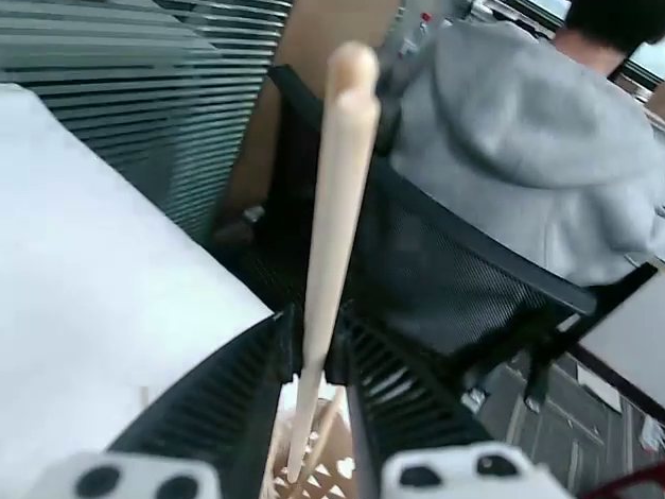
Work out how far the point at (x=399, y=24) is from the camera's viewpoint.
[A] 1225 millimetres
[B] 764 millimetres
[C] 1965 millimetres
[A]

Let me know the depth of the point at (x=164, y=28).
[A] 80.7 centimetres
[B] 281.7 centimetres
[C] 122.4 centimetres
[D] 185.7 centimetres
[A]

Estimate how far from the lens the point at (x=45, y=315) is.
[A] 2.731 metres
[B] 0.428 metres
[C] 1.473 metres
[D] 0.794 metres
[B]

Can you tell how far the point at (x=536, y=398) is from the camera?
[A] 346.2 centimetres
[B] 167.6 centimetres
[B]

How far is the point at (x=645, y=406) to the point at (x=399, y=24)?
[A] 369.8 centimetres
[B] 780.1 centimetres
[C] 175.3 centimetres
[C]

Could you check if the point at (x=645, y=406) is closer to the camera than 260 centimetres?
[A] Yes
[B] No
[A]

